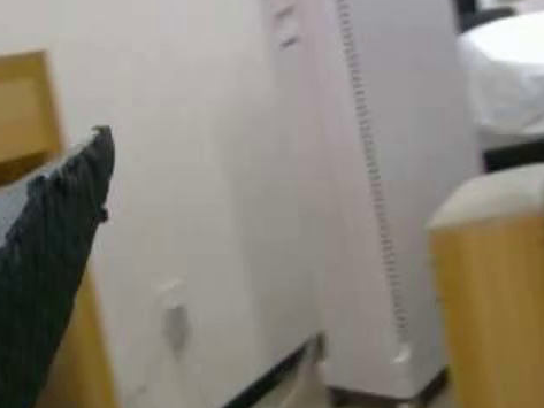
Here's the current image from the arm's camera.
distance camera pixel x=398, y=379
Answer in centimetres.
around 135.6 centimetres

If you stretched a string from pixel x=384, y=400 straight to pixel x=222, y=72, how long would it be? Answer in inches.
around 34.9 inches

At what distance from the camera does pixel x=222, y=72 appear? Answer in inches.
around 69.8 inches

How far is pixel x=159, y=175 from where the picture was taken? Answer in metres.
around 1.603 metres

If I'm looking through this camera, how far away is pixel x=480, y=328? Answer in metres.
around 1.050 metres

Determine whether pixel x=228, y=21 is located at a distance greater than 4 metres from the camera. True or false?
false

